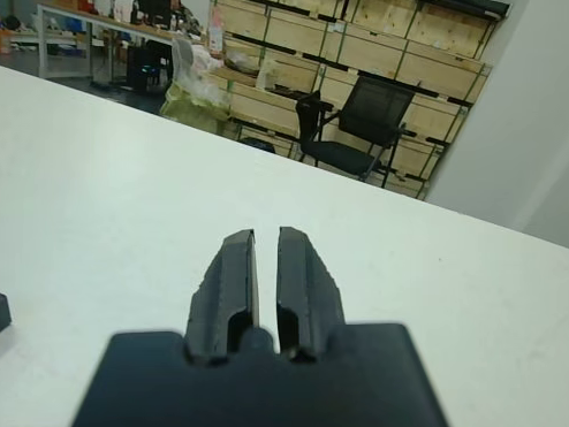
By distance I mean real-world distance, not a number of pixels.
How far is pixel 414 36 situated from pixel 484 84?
651mm

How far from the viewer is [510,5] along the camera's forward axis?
2.389 m

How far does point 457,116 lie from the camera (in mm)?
2532

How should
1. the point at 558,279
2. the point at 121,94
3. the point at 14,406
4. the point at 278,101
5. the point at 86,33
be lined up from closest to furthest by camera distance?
the point at 14,406 < the point at 558,279 < the point at 278,101 < the point at 121,94 < the point at 86,33

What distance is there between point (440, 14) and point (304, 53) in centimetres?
99.8

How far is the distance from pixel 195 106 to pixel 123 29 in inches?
52.79

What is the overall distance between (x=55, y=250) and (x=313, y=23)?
302.1 cm

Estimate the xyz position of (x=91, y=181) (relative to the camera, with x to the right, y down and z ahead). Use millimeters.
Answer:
(-214, -36, 375)

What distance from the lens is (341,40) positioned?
8.604ft

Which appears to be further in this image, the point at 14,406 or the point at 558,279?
the point at 558,279

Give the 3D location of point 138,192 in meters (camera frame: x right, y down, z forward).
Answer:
(-0.164, -0.023, 0.381)

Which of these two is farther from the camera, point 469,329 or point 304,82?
point 304,82

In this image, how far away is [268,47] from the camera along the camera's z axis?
3.003 metres

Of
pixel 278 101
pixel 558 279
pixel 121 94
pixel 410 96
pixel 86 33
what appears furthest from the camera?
pixel 86 33

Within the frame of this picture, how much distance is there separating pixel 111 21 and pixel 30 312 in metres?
3.737

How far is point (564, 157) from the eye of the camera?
2.254 meters

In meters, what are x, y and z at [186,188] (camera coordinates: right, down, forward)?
(-0.123, -0.031, 0.426)

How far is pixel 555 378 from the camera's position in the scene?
28.0cm

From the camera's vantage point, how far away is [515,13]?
2277mm

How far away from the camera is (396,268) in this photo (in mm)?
379

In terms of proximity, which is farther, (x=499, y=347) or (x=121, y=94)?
(x=121, y=94)

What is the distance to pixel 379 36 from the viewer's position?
100.25 inches

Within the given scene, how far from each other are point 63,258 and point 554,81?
2743 millimetres
